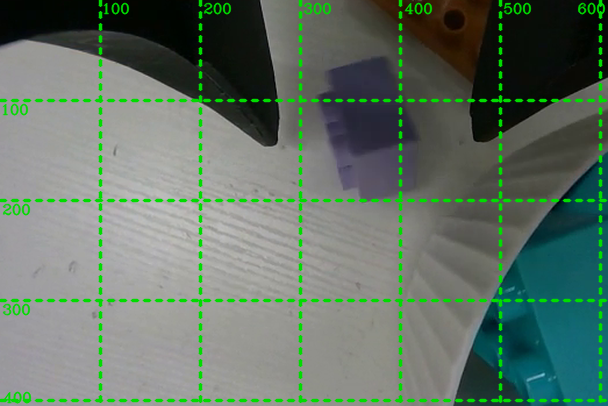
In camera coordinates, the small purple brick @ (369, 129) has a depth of 0.14 m.
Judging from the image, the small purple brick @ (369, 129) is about 0.05 m long.
